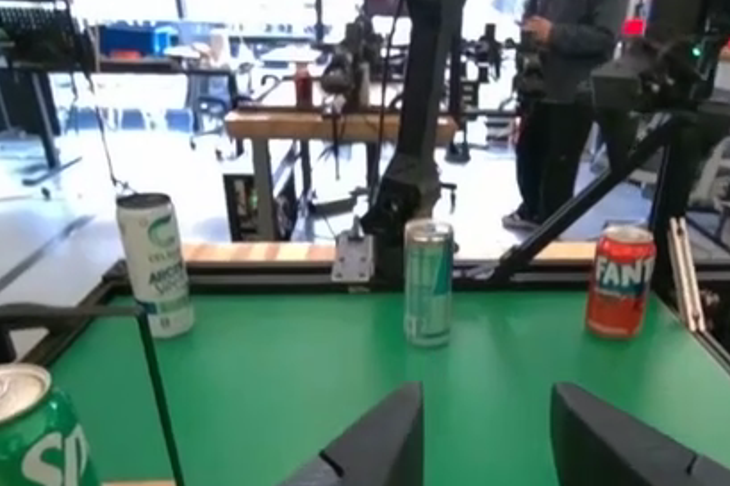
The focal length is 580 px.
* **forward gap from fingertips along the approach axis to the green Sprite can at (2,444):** 130mm
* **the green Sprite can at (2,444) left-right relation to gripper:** Left
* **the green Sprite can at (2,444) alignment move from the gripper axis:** Left by 210mm, down by 94mm
